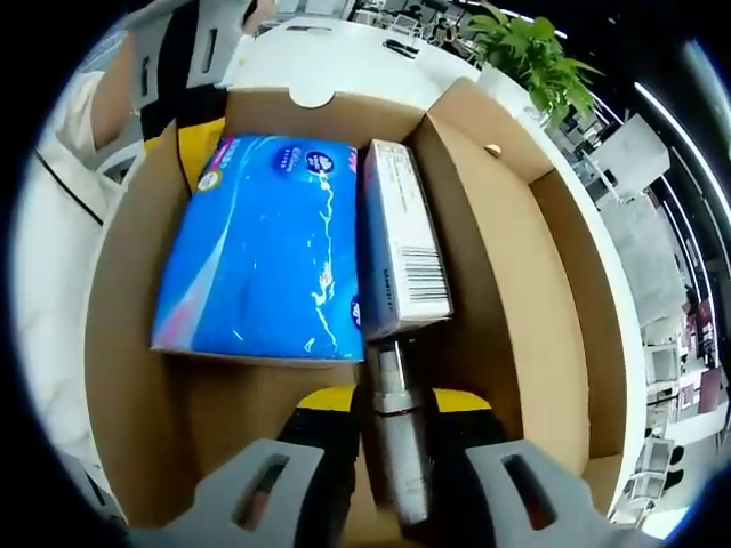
<question>Tell me how far into the scene the point at 353,153 sits, measured from the camera. A rough figure will do. Reply in plain English.</question>
<answer>It's about 15 cm away.</answer>
<question>Is the point at 497,428 further away from the camera than the point at 449,404?</question>
<answer>nope</answer>
<question>Tell me the distance from the viewpoint to the point at 251,172. A rough figure will do. Reply in plain English.</question>
<answer>Close to 11 cm.</answer>
<question>Camera-to-point at 343,408 range? A rough figure will do. Reply in plain English.</question>
<answer>About 8 cm.</answer>
<question>Could you estimate how far the point at 276,273 is from the camera? A rough figure will do. Reply in plain English.</question>
<answer>Approximately 9 cm.</answer>
